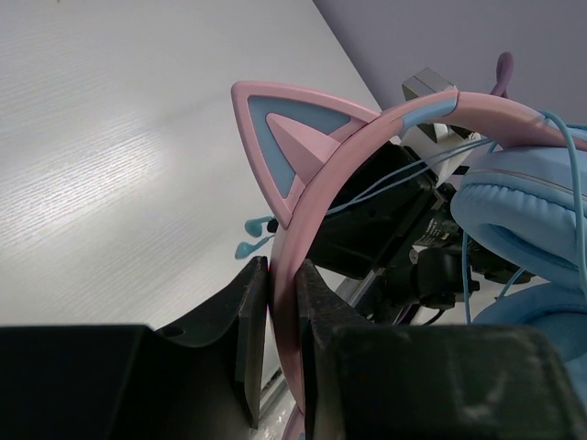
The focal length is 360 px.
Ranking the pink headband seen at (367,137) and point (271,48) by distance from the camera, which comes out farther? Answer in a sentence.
As for the pink headband seen at (367,137) and point (271,48), the farther away is point (271,48).
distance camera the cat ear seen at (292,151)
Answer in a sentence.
The camera sees the cat ear seen at (292,151) at a depth of 129 millimetres.
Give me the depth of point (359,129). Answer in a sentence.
Measured from the camera, point (359,129) is 130 millimetres away.
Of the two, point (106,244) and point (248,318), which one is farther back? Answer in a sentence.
Of point (106,244) and point (248,318), the one farther from the camera is point (106,244).
